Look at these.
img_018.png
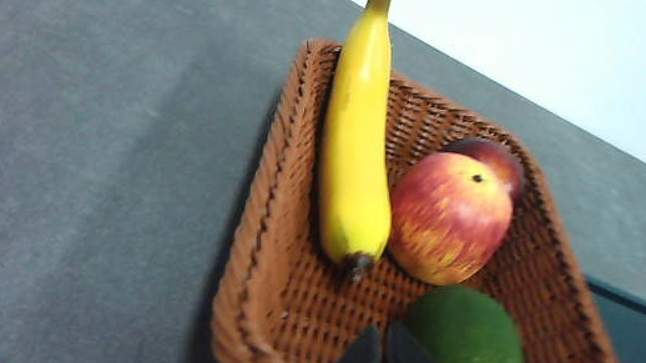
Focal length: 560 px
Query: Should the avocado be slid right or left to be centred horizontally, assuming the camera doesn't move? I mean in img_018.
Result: left
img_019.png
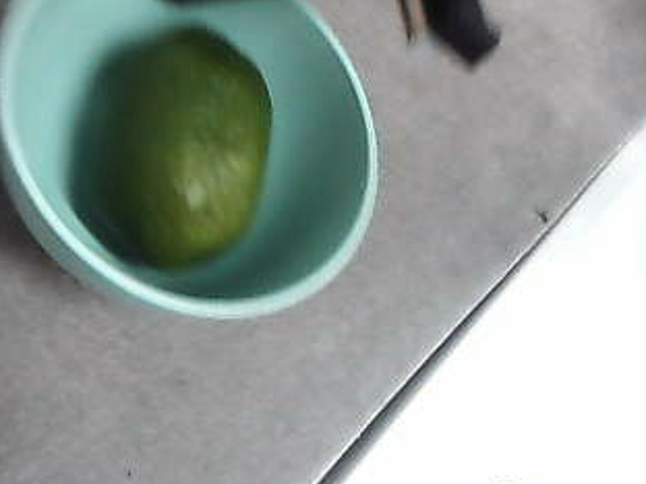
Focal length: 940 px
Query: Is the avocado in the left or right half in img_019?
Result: left
